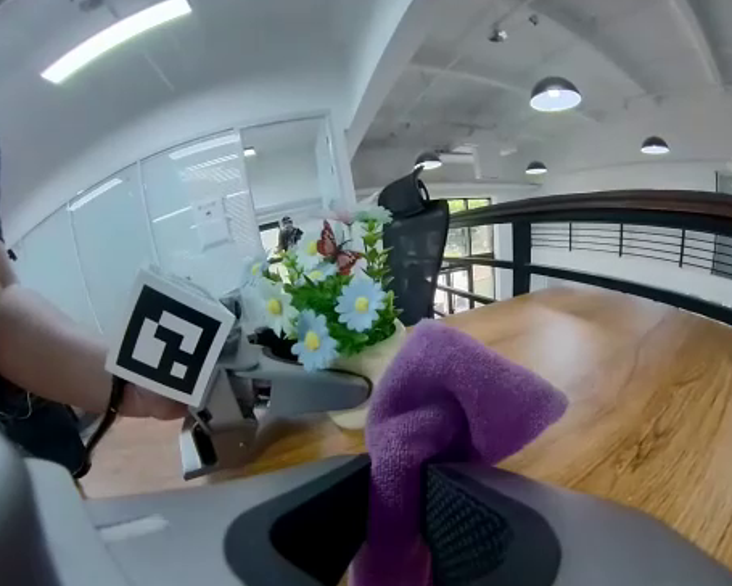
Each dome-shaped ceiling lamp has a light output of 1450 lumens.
Operator: The cloth at (441, 411) is how far from the camera? No need to be exact.
Robot: 4 in
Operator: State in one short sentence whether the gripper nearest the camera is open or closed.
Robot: The gripper is closed on a piece of cloth.
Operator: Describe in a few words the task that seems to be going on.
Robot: Wiping a table or flowerpot
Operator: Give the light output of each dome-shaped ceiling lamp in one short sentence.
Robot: Each dome-shaped ceiling lamp puts out 1450 lumens.
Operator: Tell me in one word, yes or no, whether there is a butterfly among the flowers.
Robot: Yes
